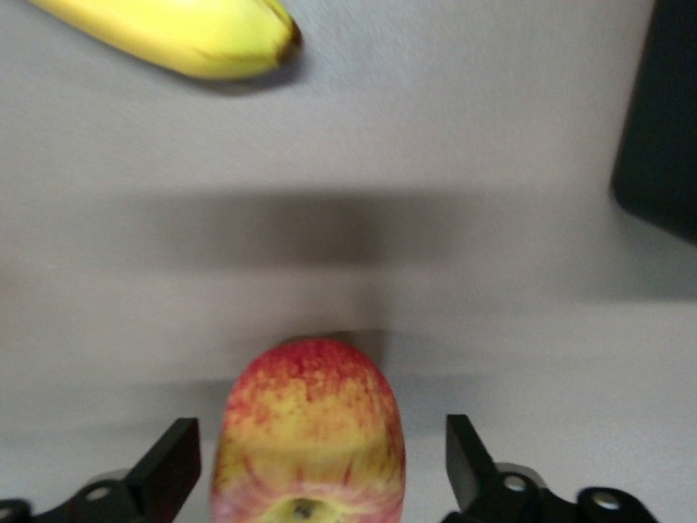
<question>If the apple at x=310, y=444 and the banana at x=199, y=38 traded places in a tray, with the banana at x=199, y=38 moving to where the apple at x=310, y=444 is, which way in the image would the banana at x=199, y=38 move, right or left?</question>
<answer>right</answer>
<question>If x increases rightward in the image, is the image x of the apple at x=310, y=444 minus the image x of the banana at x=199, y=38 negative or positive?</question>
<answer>positive</answer>
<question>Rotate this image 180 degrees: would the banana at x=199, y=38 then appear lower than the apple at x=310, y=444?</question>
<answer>yes</answer>
